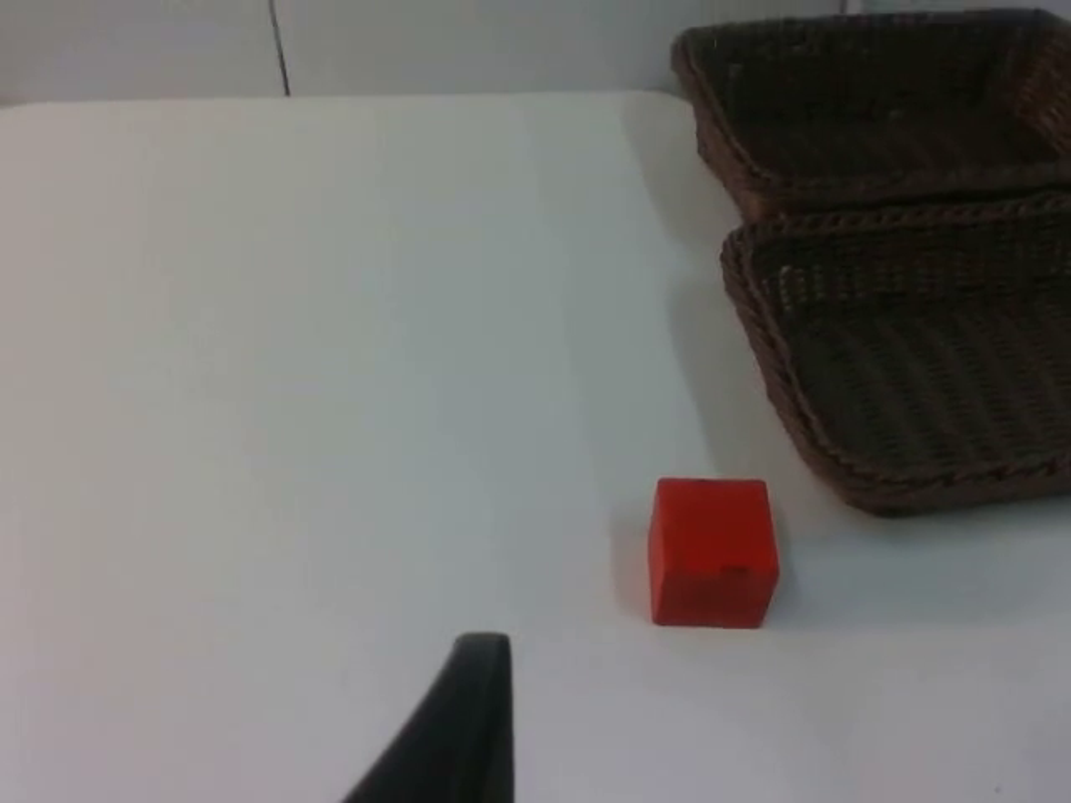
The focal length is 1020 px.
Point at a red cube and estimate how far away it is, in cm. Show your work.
Location: (717, 551)
Edge pixels: (713, 479), (713, 626)
Span in pixels = 626 - 479 = 147 px
True span ≈ 6.6 cm
Distance from the camera = focal length * true span / span in pixels = 1020 * 6.6 / 147 = 45.8 cm
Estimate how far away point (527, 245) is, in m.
0.646
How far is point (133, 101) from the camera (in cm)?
73.5
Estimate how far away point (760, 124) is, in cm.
71.2
